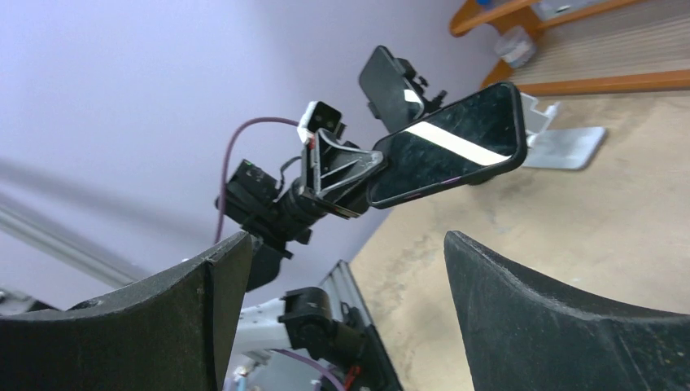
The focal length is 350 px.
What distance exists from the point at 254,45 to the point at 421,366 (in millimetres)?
631

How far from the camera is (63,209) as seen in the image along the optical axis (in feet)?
2.34

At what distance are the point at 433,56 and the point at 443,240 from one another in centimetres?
40.4

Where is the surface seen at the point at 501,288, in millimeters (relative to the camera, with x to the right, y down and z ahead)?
(40, 23, 94)

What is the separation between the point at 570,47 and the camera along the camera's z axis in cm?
61.7

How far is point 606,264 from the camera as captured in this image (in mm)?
350

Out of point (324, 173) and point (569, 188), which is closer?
point (324, 173)

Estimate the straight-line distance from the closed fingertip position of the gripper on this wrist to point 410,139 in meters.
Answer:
0.20

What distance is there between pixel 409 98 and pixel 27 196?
765mm

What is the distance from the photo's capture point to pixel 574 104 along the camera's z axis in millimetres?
526

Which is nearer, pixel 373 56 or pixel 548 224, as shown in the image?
pixel 548 224

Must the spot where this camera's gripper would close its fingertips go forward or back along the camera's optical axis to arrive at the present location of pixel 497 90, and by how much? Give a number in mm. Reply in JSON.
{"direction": "forward", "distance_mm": 117}

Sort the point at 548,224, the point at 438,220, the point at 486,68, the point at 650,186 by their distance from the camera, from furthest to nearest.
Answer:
1. the point at 486,68
2. the point at 438,220
3. the point at 548,224
4. the point at 650,186

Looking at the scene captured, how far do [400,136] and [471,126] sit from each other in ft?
0.26

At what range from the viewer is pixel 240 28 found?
2.199 feet

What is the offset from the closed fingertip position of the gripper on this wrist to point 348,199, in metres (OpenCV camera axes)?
(-0.002, -0.017, 0.223)

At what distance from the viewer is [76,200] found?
0.71m

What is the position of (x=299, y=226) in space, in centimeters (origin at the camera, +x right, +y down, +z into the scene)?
(-6.5, 3.2, 44.7)

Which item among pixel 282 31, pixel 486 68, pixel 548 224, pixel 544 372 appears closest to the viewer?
pixel 544 372

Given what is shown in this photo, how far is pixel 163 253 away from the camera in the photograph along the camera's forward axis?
0.78m

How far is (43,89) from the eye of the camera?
64.7 cm

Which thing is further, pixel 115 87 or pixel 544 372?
pixel 115 87

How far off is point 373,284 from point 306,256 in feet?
0.72

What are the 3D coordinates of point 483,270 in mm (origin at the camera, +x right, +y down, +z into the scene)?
(40, 21, 106)

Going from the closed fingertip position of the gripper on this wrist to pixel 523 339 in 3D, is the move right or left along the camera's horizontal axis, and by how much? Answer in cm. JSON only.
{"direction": "right", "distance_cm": 4.2}

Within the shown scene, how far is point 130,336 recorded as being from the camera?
0.220 feet

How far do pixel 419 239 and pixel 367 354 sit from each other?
0.22m
